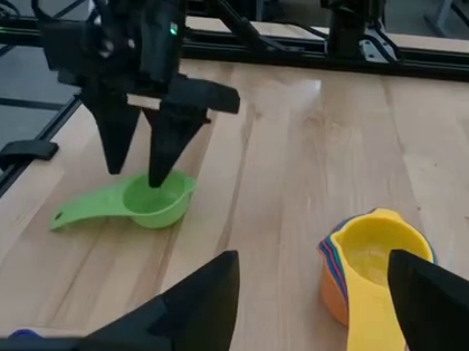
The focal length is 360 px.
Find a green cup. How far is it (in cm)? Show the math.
Pixel: (155, 206)
Edge pixels: (73, 200), (190, 199)
Size in pixels = √((190 − 73)² + (200 − 199)²) = 117 px
Real size ≈ 10.8 cm
Depth = focal length × real size ÷ size in pixels = 360 × 10.8 ÷ 117 = 33.2 cm
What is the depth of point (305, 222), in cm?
34.9
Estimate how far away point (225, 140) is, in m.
0.43
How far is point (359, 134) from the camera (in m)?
0.46
